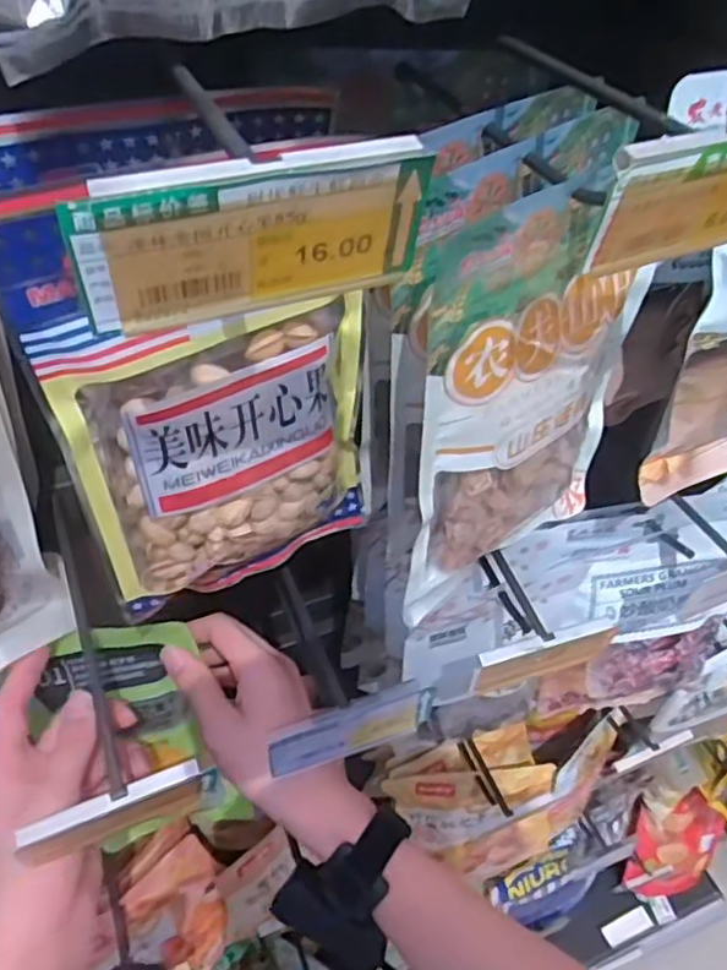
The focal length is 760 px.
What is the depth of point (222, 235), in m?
0.190
